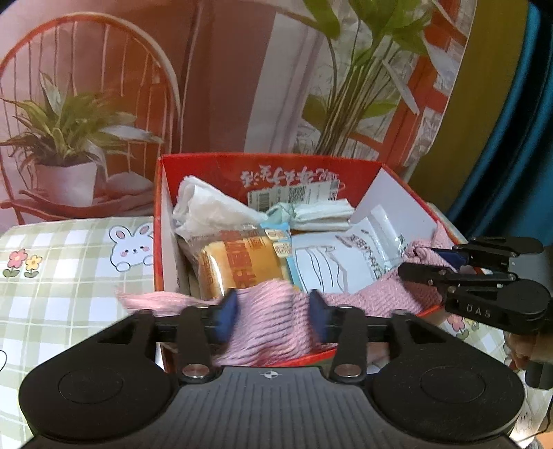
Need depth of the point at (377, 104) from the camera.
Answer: The depth is 40 cm.
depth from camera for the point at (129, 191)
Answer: I'd say 39 cm.
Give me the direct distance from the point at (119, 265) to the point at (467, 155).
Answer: Best guess: 80 cm.
